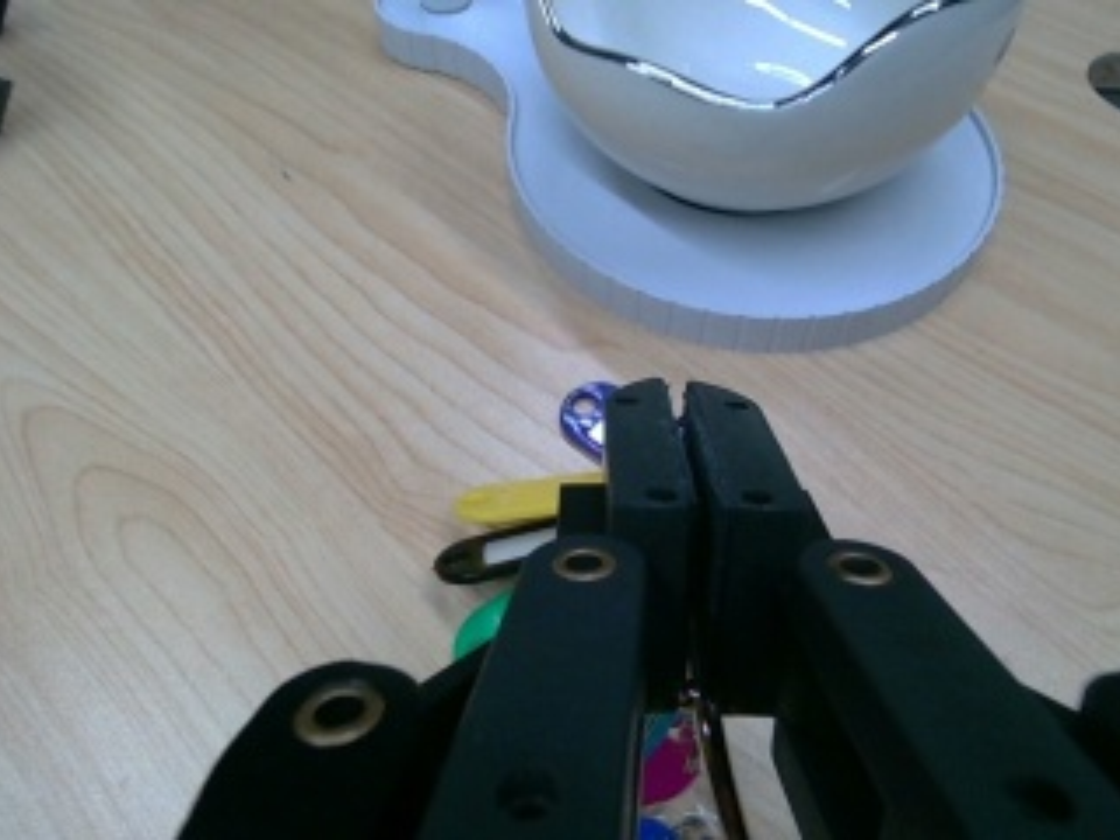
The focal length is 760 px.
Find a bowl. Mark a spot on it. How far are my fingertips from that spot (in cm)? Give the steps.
Where the fingertips would meet: at (671, 463), depth: about 11.2 cm
Bowl: at (764, 103), depth: about 17.8 cm
Ahead = object depth - fingertip depth = 17.8 - 11.2 = 6.6 cm
Right of the fingertips: about 2.7 cm
Down from the fingertips: about -8.1 cm
Total distance = sqrt(ahead^2 + right^2 + down^2) = sqrt(6.6^2 + 2.7^2 + (-8.1)^2) = 10.8 cm
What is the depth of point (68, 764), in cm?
16.4
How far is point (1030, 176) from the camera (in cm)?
27.3
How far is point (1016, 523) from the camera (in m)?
0.198
